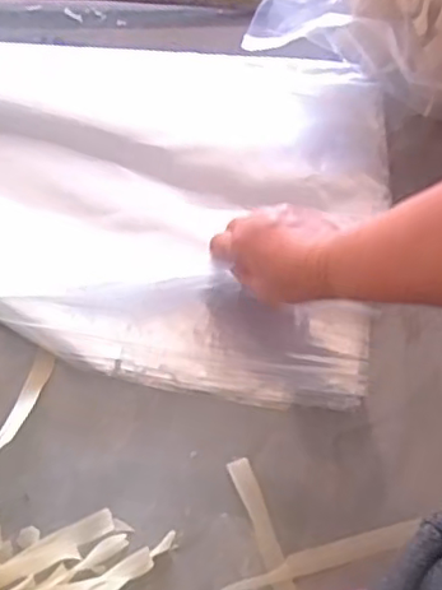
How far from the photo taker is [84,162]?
0.66 metres

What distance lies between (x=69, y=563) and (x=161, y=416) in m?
0.13

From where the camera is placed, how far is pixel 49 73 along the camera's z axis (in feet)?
2.27

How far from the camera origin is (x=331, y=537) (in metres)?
0.57

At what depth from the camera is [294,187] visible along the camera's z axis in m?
0.68

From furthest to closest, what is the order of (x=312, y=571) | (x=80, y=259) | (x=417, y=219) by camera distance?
(x=80, y=259)
(x=312, y=571)
(x=417, y=219)

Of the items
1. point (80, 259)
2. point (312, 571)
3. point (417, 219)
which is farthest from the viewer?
point (80, 259)

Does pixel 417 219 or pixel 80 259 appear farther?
pixel 80 259

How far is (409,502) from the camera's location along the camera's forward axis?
57.8cm

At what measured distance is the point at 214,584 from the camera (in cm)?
54.3

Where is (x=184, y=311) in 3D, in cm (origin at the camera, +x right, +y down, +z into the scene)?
(-3.2, 1.5, 61.7)

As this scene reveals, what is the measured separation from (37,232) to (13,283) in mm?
61

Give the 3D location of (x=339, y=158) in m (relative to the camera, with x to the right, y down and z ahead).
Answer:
(0.112, -0.128, 0.694)

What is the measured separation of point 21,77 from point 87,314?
249 mm

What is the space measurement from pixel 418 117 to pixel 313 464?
0.36m

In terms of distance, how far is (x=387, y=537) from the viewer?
56.2cm

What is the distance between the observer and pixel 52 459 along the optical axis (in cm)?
57.0

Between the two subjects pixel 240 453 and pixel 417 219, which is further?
pixel 240 453

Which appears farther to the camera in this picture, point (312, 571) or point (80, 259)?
point (80, 259)

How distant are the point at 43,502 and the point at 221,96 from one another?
15.90 inches

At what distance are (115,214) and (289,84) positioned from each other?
219mm

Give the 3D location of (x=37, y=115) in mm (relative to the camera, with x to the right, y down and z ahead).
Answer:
(-170, -165, 673)

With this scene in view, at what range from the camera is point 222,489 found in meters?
0.57
